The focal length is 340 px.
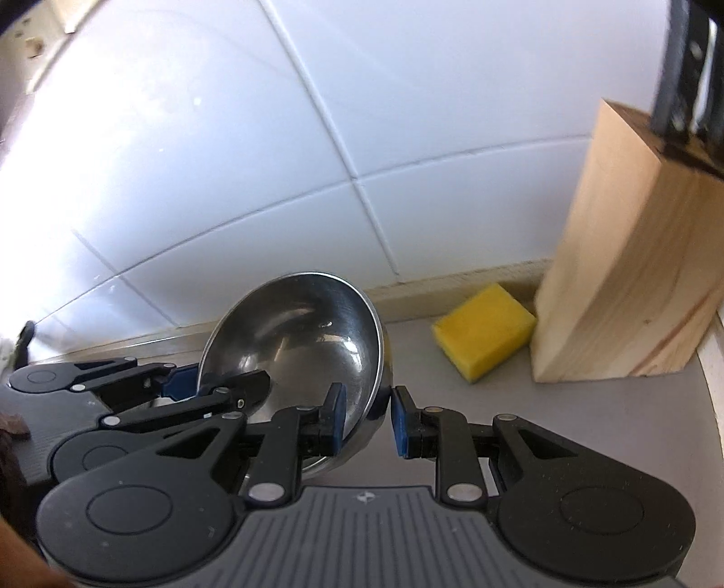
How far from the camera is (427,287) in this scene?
0.34m

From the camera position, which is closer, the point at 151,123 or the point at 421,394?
the point at 151,123

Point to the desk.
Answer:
(566, 407)

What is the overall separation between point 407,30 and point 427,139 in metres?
0.09

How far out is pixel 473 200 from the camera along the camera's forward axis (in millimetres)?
258

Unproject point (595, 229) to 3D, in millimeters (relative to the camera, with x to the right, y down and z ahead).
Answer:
(128, -48, 153)

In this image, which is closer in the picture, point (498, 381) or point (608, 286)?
point (608, 286)

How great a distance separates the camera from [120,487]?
4.6cm

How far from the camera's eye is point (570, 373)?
259mm

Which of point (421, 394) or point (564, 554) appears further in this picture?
point (421, 394)

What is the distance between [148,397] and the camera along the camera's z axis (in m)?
0.16

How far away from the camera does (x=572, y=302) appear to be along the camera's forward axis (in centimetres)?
19.1

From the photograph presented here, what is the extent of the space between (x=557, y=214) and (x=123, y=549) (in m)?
0.33

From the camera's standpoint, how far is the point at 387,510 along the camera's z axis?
0.05 m

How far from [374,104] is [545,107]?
0.12 meters

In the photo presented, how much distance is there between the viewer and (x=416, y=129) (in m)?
0.21

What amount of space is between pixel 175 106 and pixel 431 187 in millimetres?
215

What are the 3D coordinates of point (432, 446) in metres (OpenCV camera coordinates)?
(0.019, 0.038, 0.091)
